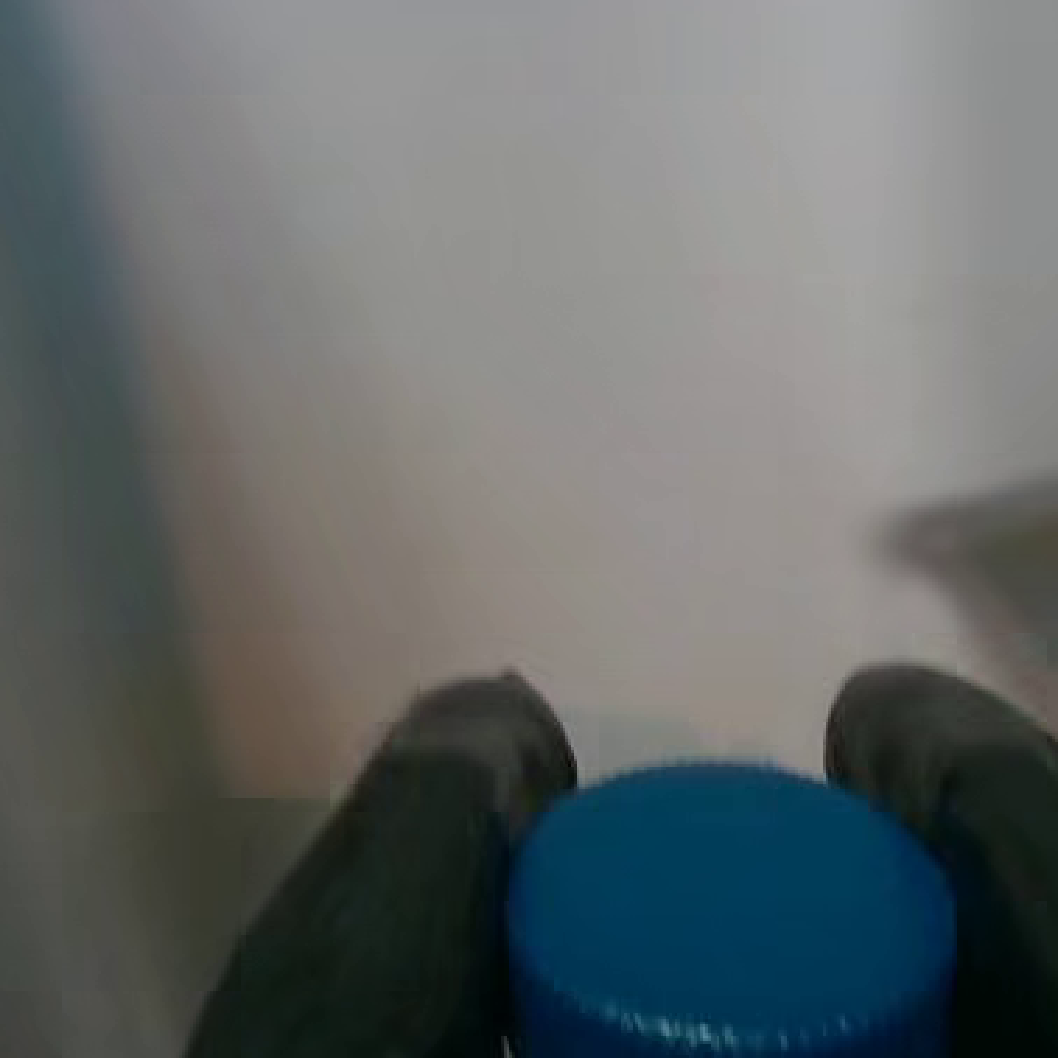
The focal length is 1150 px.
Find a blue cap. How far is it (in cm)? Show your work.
Pixel: (731, 936)
Endpoints: (513, 979), (950, 979)
Size in pixels = 950 − 513 = 437 px
Physical size ≈ 2.5 cm
Distance from the camera = focal length × physical size ÷ size in pixels = 1150 × 2.5 ÷ 437 = 6.6 cm
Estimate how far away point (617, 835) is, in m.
0.073
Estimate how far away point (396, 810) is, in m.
0.071
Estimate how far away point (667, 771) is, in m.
0.079
